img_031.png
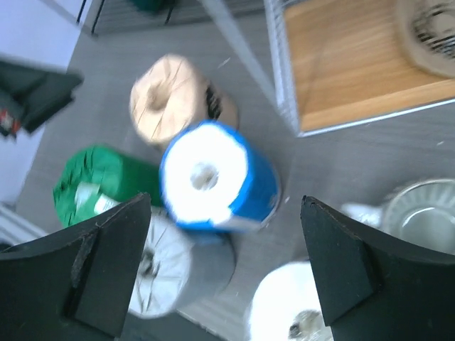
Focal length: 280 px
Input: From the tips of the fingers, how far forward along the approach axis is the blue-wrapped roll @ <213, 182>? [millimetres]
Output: Approximately 88 millimeters.
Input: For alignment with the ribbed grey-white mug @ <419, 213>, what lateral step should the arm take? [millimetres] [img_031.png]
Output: 196 millimeters to the right.
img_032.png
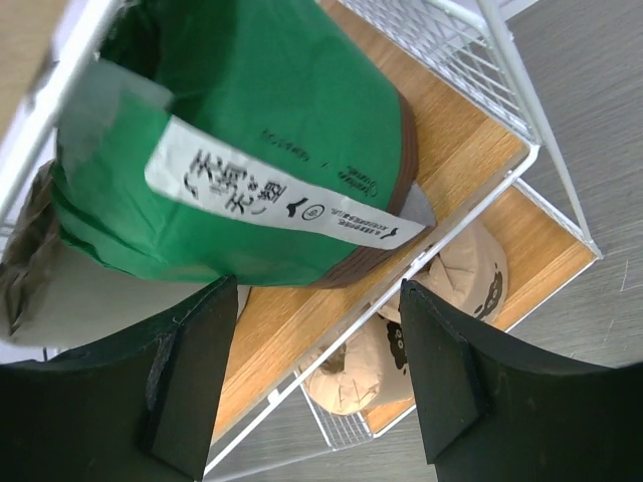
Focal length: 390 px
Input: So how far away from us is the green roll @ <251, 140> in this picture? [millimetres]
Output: Approximately 112 millimeters.
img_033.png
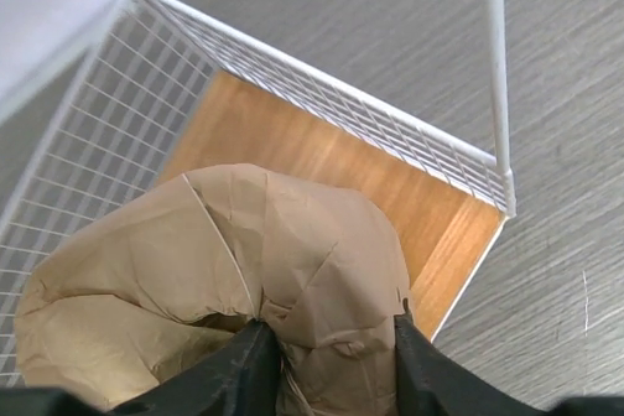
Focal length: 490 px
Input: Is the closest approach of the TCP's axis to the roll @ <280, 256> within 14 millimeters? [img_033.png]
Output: No.
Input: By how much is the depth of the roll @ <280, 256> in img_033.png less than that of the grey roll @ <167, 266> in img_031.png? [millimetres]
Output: 141 millimeters.
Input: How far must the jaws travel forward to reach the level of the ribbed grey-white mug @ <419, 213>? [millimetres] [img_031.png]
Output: Approximately 64 millimeters.
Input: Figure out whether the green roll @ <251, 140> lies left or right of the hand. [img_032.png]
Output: Left.
